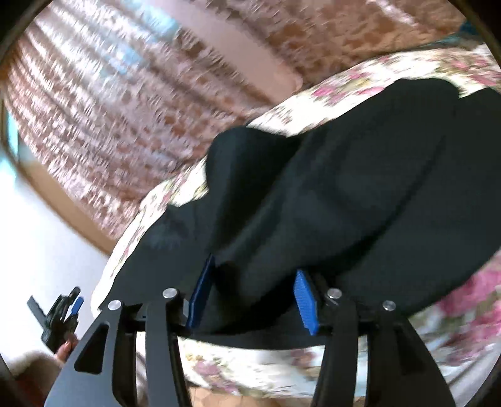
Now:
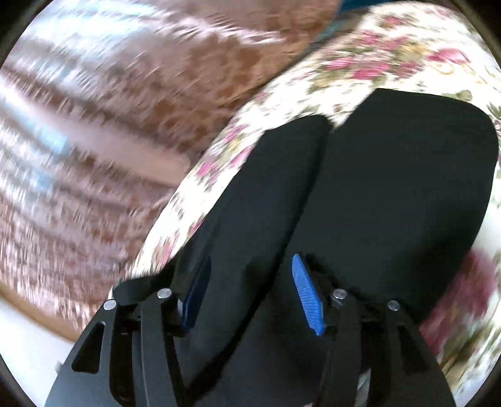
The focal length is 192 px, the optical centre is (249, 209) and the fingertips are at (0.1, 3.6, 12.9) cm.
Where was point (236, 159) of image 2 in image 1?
[365, 91]
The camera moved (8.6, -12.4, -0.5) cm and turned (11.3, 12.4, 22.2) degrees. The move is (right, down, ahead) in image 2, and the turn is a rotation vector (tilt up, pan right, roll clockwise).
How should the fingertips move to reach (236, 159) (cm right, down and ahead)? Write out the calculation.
In image 1: (365, 91)
Lens distortion: too large to triangulate
Estimated depth ≈ 33.5 cm
Right of the camera ≈ -2.4 cm
Down from the camera ≈ -8.9 cm
Offset = (right, down, depth) − fingertips = (-2.4, -8.9, 33.5) − (0.1, 3.6, 12.9) = (-2.5, -12.5, 20.6) cm
Between the fingers? no
